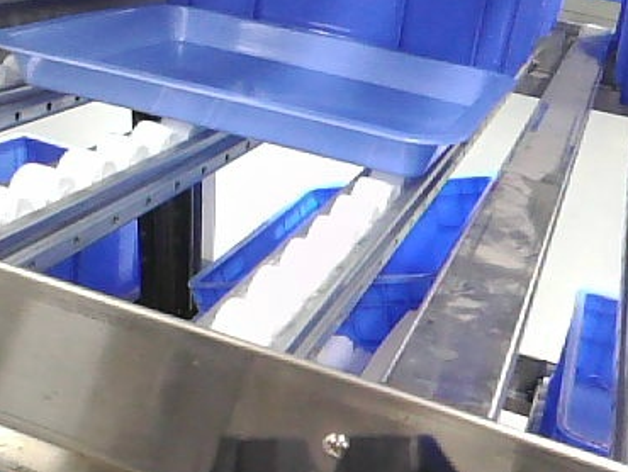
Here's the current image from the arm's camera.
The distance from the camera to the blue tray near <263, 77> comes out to 27 inches.
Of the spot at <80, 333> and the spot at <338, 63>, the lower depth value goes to the spot at <80, 333>.
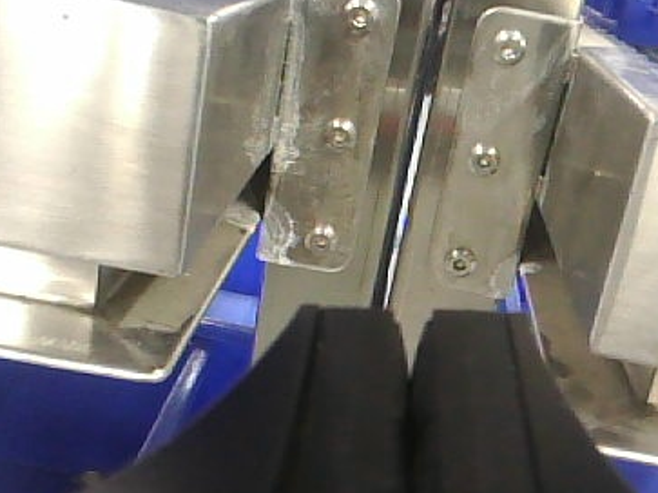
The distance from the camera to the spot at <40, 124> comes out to 9 inches.
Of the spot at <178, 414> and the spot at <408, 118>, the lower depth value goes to the spot at <408, 118>.
